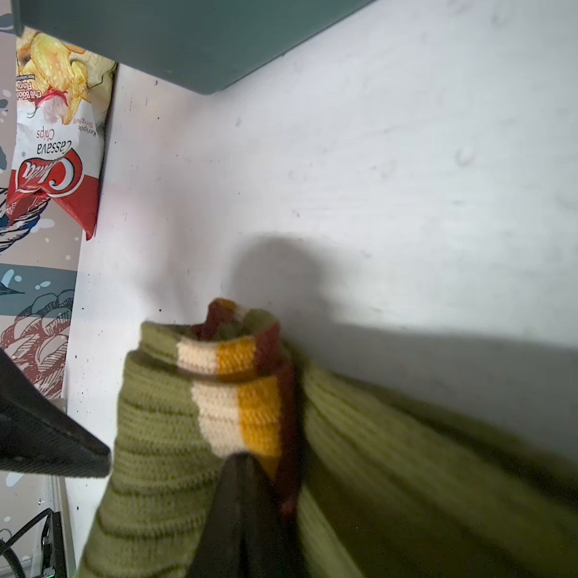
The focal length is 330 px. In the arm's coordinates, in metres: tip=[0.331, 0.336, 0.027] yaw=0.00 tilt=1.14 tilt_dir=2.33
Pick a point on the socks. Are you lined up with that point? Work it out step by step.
Socks: pixel (164, 451)
Spot straight below the gripper: (240, 469)
Error right in the image ≈ -0.002 m
Error up in the image ≈ 0.007 m
Image right, in the arm's axes = (cos(yaw), sin(yaw)) = (cos(0.00), sin(0.00)) = (1.000, 0.000)
Image up, in the arm's axes = (-sin(yaw), cos(yaw)) = (0.000, 1.000)
Move = error right * image right + error up * image up = -0.002 * (1.000, 0.000) + 0.007 * (0.000, 1.000) = (-0.002, 0.007) m
Goal = tip + move = (0.331, 0.336) + (-0.002, 0.007) = (0.329, 0.343) m
Distance to move = sqrt((-0.002)^2 + 0.007^2) = 0.007 m
Lined up (within 0.02 m)? 0.007 < 0.02, so yes
